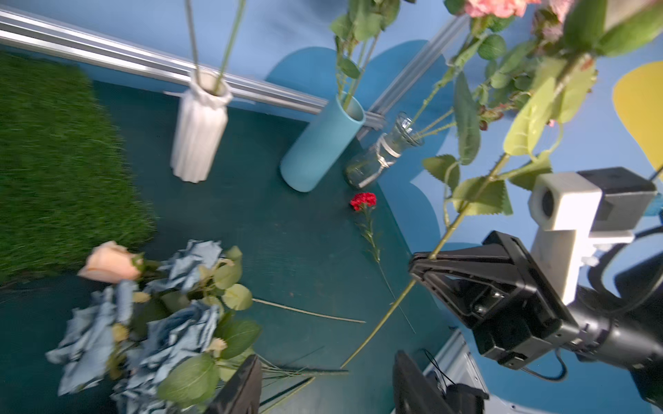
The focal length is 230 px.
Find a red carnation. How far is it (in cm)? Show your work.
Pixel: (367, 199)
Edges: (350, 204), (375, 196)
Span in pixels = √((375 - 350)² + (204 - 196)²) = 26 px
Physical span ≈ 6.9 cm
Distance = focal length · physical span / span in pixels = 230 · 6.9 / 26 = 61.0 cm
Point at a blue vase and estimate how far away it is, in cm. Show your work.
Pixel: (314, 153)
Edges: (288, 185), (356, 100)
Span in pixels = √((356 - 288)² + (185 - 100)²) = 109 px
Physical span ≈ 21.8 cm
Distance = focal length · physical span / span in pixels = 230 · 21.8 / 109 = 46.0 cm
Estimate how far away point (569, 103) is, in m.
0.13
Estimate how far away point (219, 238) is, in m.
0.40
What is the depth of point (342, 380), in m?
0.44
